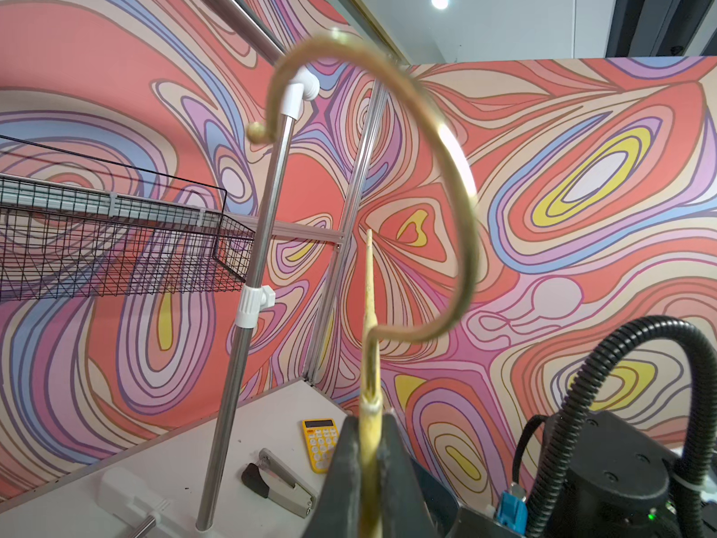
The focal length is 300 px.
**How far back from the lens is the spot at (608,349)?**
129 mm

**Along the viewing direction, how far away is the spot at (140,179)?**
511 mm

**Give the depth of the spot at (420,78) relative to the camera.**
806 mm

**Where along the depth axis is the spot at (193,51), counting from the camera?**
518 mm

